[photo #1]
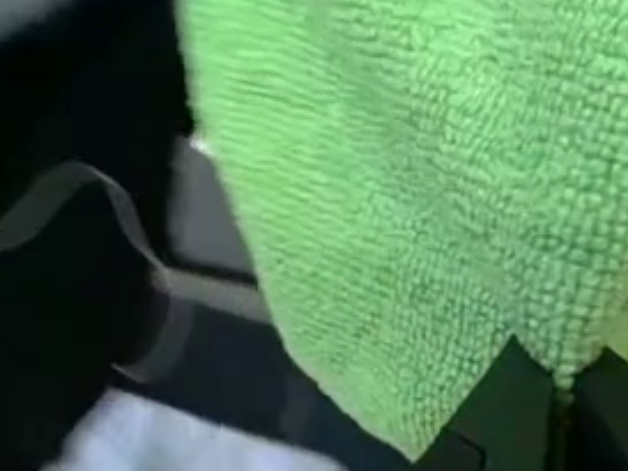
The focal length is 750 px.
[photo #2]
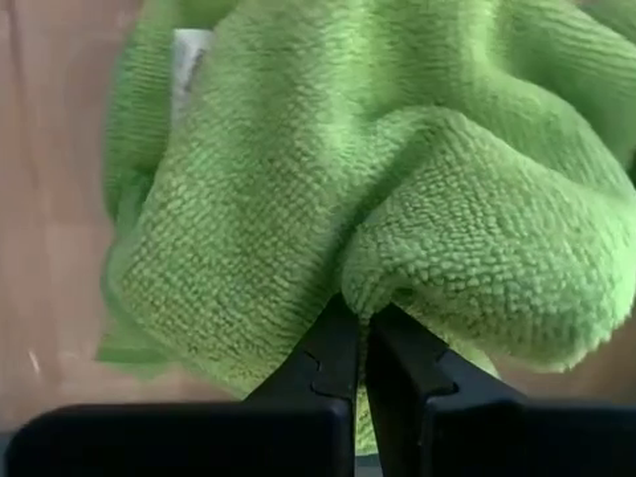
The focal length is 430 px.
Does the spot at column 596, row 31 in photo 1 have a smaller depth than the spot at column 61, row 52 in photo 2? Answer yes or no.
Yes.
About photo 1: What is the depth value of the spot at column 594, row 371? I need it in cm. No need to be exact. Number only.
8
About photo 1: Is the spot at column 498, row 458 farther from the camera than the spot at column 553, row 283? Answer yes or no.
No.
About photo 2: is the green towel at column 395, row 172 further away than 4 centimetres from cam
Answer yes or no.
Yes.
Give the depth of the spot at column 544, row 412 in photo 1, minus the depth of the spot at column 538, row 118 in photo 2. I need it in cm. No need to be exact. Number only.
-2
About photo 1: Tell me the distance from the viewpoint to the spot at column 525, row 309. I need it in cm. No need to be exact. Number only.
10
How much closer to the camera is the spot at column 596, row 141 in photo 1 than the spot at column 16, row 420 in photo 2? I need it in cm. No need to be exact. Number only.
8
